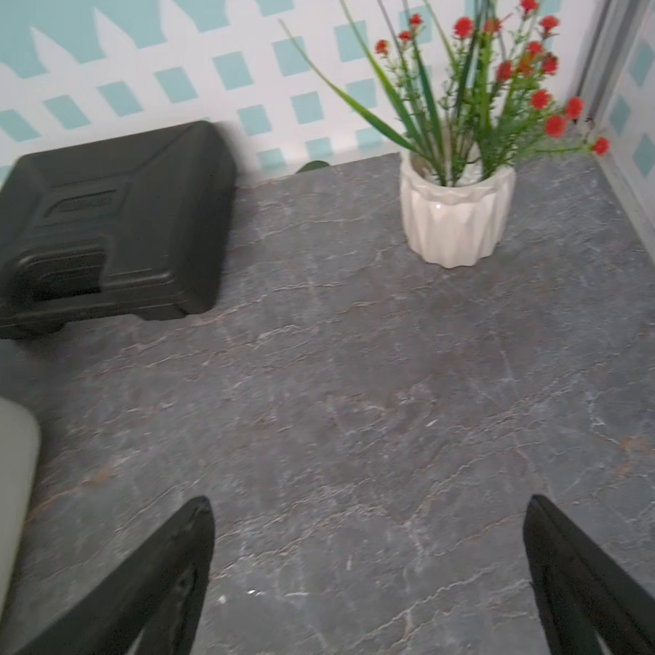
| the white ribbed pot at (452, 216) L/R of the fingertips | Right |
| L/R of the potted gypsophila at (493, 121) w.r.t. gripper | Right |
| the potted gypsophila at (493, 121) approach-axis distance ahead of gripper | 0.203m |
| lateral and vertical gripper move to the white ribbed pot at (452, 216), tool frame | Right by 0.059m; up by 0.030m |
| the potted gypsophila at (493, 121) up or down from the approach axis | Up |
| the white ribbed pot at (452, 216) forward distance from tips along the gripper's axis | 0.211m |
